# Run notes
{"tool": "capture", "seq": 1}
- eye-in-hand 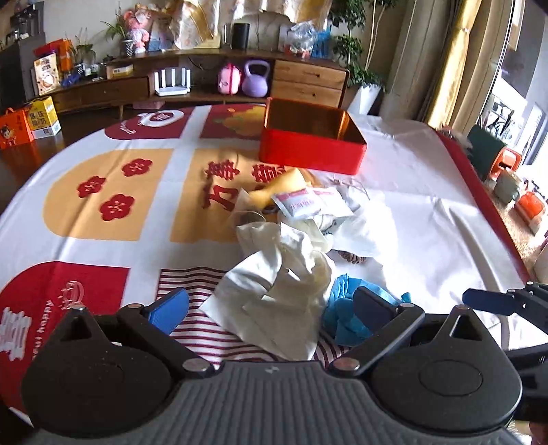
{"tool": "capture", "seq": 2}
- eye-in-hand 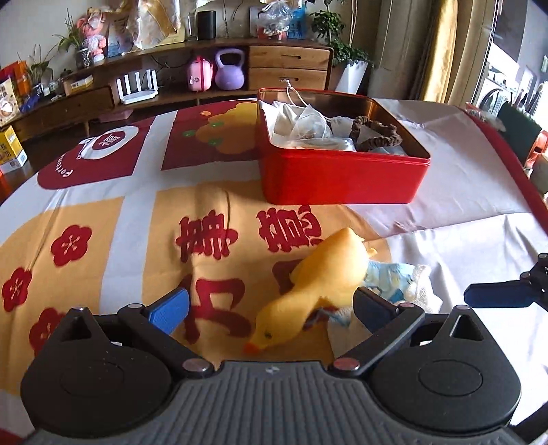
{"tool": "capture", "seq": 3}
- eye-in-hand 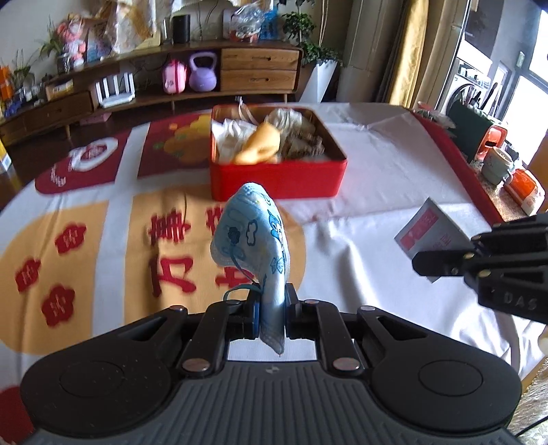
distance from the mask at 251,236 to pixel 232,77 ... 158cm
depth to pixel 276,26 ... 141cm
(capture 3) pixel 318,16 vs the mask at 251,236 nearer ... the mask at 251,236
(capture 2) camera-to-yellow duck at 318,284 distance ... 16cm
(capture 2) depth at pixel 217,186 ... 27cm
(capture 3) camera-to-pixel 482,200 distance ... 40cm
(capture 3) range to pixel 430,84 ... 135cm
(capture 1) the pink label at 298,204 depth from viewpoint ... 27cm
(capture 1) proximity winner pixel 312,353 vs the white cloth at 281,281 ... pixel 312,353
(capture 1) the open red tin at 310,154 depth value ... 41cm
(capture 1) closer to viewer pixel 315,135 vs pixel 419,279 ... pixel 419,279
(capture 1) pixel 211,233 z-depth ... 30cm
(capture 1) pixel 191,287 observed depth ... 25cm
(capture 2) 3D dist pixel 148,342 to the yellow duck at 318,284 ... 12cm
